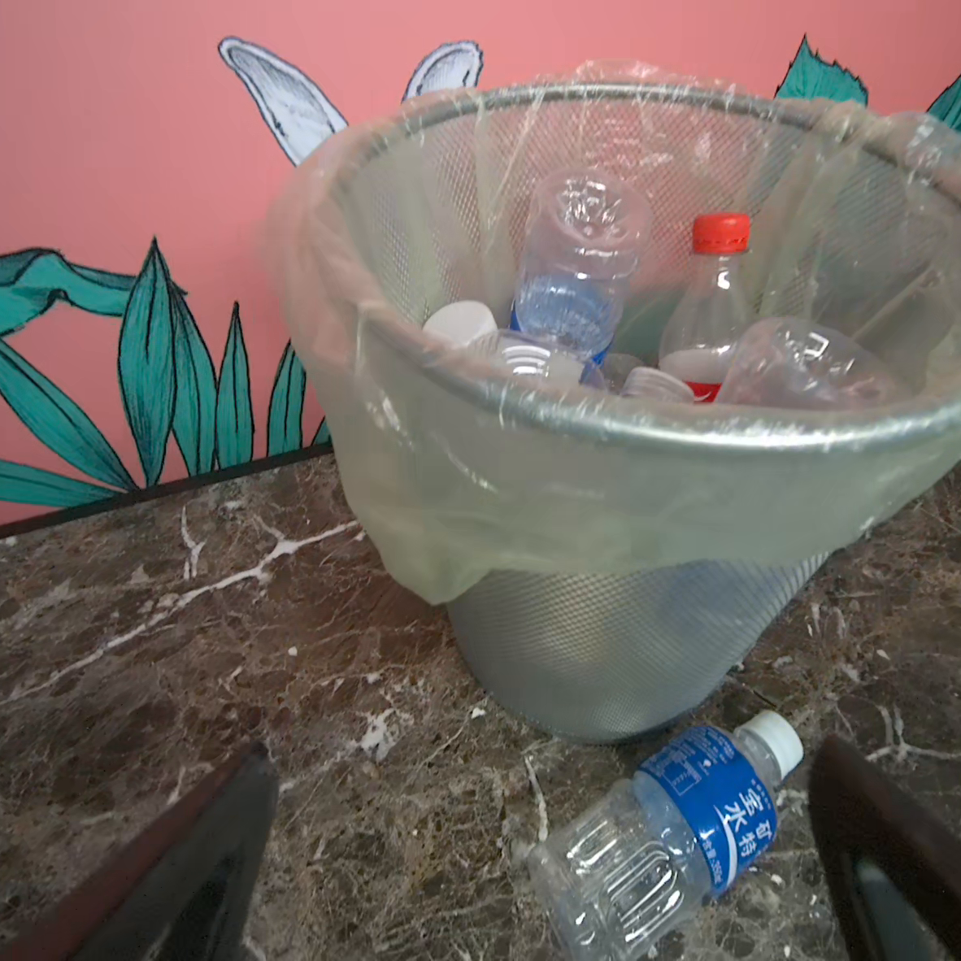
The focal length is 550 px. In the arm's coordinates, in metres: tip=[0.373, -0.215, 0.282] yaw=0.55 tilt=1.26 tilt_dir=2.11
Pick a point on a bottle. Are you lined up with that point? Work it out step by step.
Bottle: pixel (658, 847)
Going straight down, the gripper lands at: (513, 960)
Gap right in the picture ≈ 0.068 m
Gap up in the picture ≈ 0.032 m
Picture right, in the arm's axes = (cos(yaw), sin(yaw)) = (cos(0.55), sin(0.55)) = (0.853, 0.523)
Picture up, in the arm's axes = (-sin(yaw), cos(yaw)) = (-0.523, 0.853)
Move = gap right * picture right + gap up * picture up = 0.068 * (0.853, 0.523) + 0.032 * (-0.523, 0.853) = (0.041, 0.063) m
Target = tip + move = (0.373, -0.215) + (0.041, 0.063) = (0.414, -0.152) m
Distance to move = sqrt(0.041^2 + 0.063^2) = 0.075 m
Lined up (within 0.02 m)? 0.075 >= 0.02, so no
